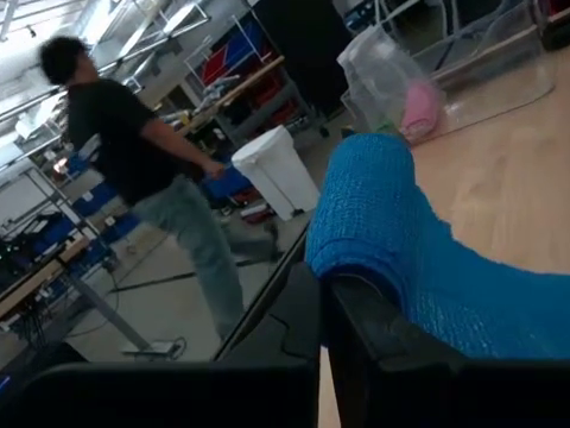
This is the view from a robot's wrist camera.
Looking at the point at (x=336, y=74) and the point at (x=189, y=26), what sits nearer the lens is the point at (x=336, y=74).
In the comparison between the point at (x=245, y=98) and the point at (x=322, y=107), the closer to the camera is the point at (x=245, y=98).
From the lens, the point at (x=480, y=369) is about 0.04 m away.
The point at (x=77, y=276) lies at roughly 2.14 m from the camera.
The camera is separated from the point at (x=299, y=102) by 4.06 m.
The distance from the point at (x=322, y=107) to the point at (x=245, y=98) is 1.10 m.
